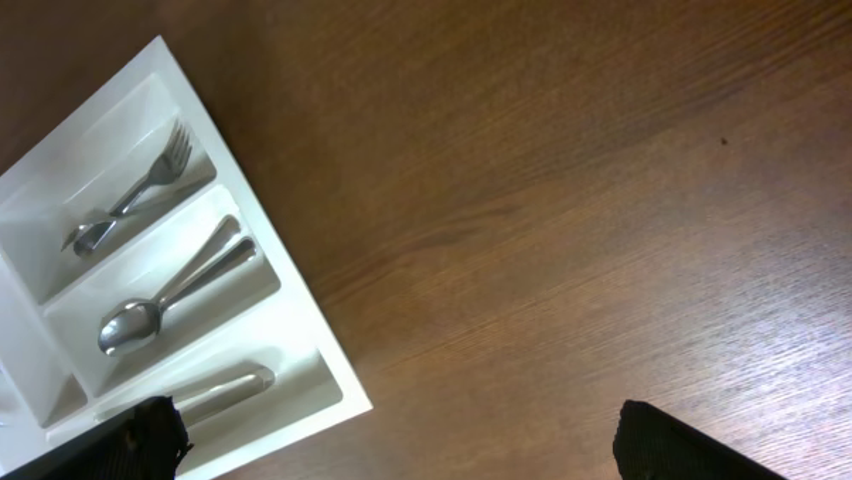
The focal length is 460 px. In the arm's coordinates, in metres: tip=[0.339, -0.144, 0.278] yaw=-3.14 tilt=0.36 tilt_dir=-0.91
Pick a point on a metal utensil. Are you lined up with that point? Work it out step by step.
Metal utensil: pixel (167, 167)
Going straight down, the gripper lands at: (477, 246)
Offset right in the image ≈ -0.280 m
Offset up in the image ≈ 0.063 m
Image right, in the arm's axes = (cos(yaw), sin(yaw)) = (cos(-3.14), sin(-3.14)) = (-1.000, -0.002)
Image up, in the arm's axes = (-sin(yaw), cos(yaw)) = (0.002, -1.000)
Move = offset right × image right + offset up × image up = -0.280 × (-1.000, -0.002) + 0.063 × (0.002, -1.000) = (0.280, -0.062) m
Goal = tip + move = (0.339, -0.144) + (0.280, -0.062) = (0.619, -0.206) m
Distance to move = √(0.280² + (-0.062)²) = 0.287 m
Lined up (within 0.02 m)? 0.287 ≥ 0.02, so no
